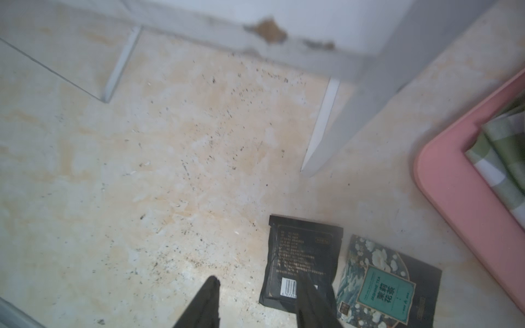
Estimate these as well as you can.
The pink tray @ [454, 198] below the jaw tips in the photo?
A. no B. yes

A.

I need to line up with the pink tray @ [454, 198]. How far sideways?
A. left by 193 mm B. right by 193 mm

B.

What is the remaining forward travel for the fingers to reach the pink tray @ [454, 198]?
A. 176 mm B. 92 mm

B.

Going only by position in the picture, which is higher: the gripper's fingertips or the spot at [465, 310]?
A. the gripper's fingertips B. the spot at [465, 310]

A.

